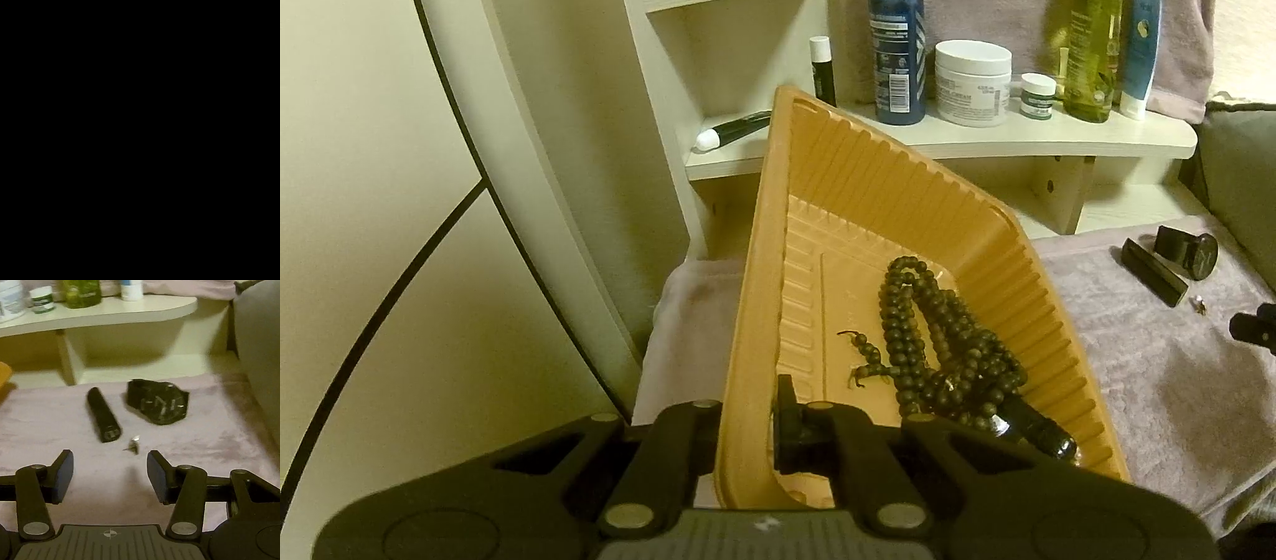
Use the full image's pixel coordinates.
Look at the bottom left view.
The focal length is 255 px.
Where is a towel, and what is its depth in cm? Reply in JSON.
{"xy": [43, 418], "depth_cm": 28.4}
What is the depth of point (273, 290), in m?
0.203
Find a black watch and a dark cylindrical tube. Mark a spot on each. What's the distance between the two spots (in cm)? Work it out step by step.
Black watch: pixel (158, 405), depth ≈ 24.6 cm
Dark cylindrical tube: pixel (104, 415), depth ≈ 25.3 cm
Difference in the image plane ≈ 5.4 cm
Depth difference = 25.3 - 24.6 = 0.7 cm
Total distance = √(difference in the image plane² + depth difference²) = √(5.4² + 0.7²) = 5.4 cm
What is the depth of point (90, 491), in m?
0.196
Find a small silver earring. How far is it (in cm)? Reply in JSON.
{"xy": [133, 444], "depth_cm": 23.4}
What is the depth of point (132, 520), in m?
0.169
